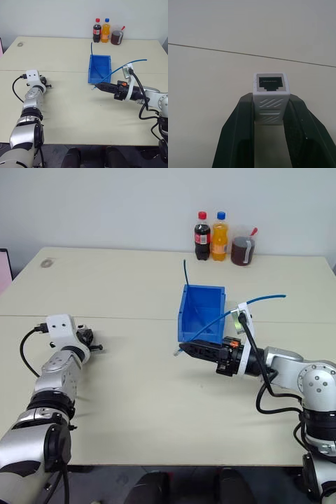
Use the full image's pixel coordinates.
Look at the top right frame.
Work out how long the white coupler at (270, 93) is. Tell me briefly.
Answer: 1.4 inches.
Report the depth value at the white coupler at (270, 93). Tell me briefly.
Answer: 3.0 inches or so.
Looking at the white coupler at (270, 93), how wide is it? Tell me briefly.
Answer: Somewhere near 0.8 inches.
